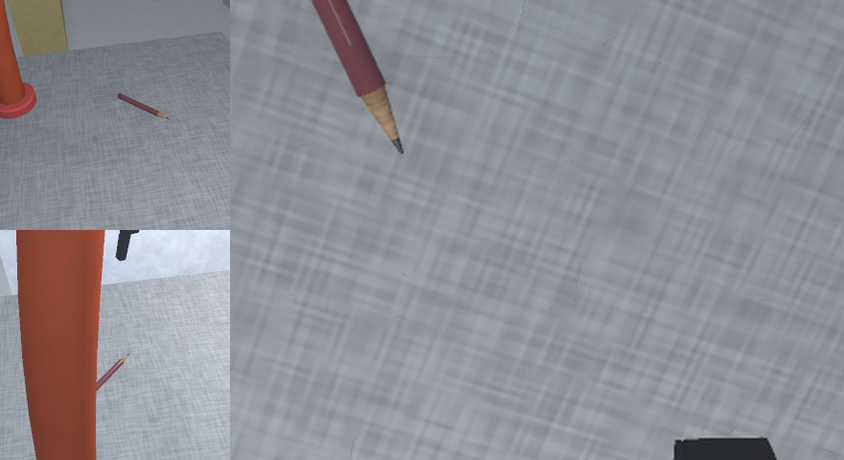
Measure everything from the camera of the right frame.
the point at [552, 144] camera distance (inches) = 14
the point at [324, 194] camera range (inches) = 14
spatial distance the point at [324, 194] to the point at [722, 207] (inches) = 6
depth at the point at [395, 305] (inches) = 14
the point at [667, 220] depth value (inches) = 14
